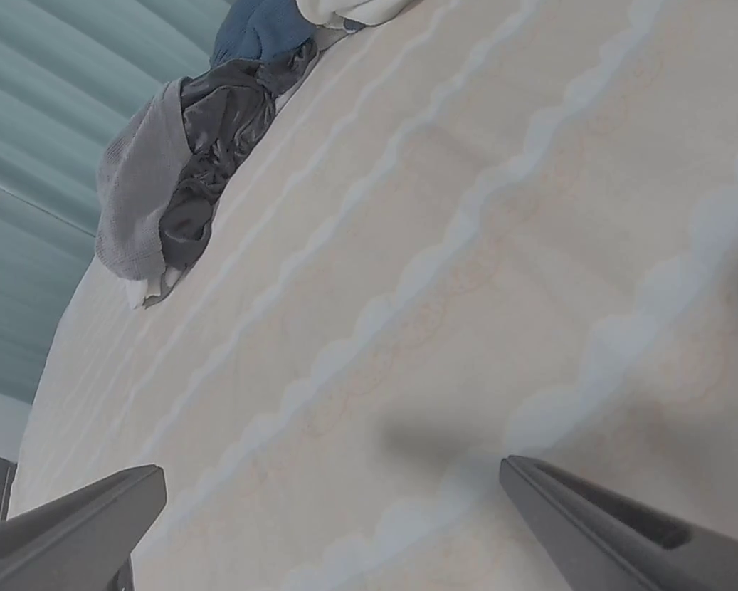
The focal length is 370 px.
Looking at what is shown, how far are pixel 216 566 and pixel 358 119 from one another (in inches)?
11.19

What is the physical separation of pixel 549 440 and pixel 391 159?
0.158 metres

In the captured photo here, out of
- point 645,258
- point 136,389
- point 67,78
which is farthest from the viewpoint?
point 67,78

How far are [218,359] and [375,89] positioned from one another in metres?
0.219

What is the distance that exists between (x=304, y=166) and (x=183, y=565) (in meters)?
0.279

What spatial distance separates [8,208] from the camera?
3.867 ft

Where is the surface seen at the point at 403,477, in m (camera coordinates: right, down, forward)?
(0.013, 0.062, 0.120)

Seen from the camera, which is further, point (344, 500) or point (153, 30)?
point (153, 30)

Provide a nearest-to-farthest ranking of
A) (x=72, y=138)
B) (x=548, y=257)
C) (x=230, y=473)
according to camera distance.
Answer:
(x=548, y=257)
(x=230, y=473)
(x=72, y=138)

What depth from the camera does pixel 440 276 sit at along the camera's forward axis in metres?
0.146

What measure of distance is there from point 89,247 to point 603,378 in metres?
1.995

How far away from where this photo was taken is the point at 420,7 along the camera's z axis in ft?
0.835

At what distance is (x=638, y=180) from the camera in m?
0.106

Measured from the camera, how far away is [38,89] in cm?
96.3

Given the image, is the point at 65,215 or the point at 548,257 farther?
the point at 65,215

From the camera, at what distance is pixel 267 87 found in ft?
1.156

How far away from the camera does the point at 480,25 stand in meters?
0.194

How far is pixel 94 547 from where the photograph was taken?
0.174ft

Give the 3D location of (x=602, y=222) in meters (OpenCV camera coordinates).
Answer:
(0.077, -0.023, 0.110)

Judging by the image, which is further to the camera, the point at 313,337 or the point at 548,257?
the point at 313,337

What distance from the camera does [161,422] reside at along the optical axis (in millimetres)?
256

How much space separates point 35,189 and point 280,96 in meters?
1.621

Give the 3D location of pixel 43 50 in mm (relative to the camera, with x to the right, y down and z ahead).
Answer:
(-1191, -923, 884)
